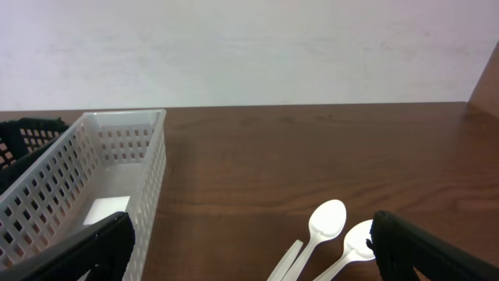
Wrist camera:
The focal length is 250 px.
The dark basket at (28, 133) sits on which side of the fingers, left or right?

left

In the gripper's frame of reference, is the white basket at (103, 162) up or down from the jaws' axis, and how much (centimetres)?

down 13.3

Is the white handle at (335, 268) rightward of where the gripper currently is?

Yes.

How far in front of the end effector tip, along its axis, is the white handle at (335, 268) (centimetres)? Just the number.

10.8

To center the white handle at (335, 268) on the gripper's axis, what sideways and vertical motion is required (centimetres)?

right 9.0 / down 15.6

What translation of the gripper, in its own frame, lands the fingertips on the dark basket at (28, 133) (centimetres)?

left 32.8 / down 7.6 / forward 26.9

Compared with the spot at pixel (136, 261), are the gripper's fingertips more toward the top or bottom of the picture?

Top.

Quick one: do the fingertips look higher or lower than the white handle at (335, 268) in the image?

Higher.

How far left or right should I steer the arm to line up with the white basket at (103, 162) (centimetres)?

left 23.6

